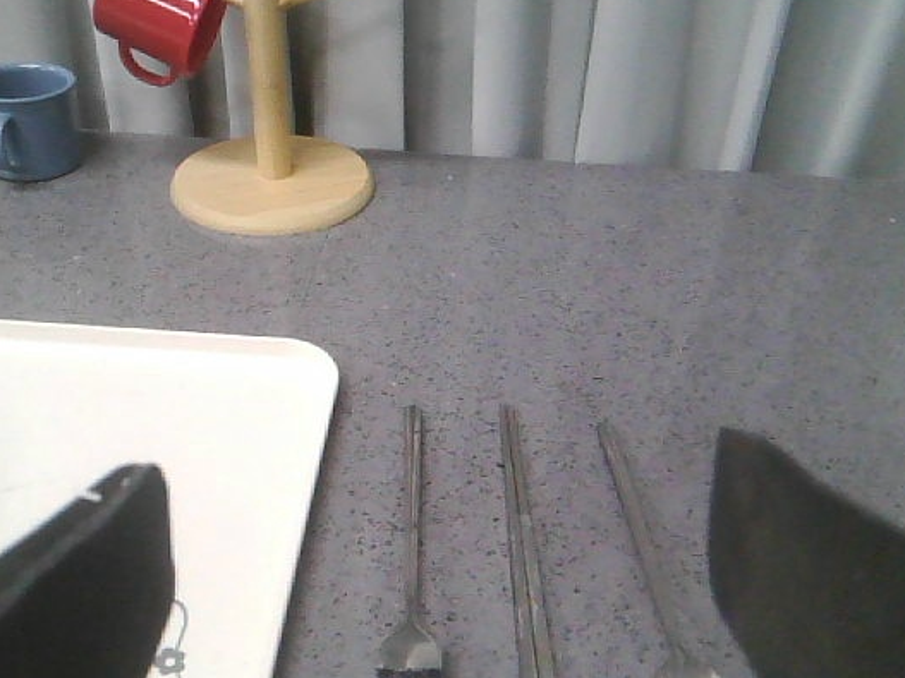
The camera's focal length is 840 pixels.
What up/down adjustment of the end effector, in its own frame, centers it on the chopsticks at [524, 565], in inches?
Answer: down by 6.6 inches
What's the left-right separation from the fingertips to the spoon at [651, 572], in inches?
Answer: right by 3.5 inches
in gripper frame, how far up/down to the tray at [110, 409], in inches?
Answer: down by 5.4 inches
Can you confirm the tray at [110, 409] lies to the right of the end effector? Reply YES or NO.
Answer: NO
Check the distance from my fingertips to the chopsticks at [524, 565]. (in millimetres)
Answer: 263 millimetres
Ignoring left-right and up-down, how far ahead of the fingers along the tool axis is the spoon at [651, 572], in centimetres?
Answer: 19.8 centimetres
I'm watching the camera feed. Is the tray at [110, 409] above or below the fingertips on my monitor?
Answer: above
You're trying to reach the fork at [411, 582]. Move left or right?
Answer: left
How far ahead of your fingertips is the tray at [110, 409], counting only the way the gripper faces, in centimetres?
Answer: 28.0 centimetres
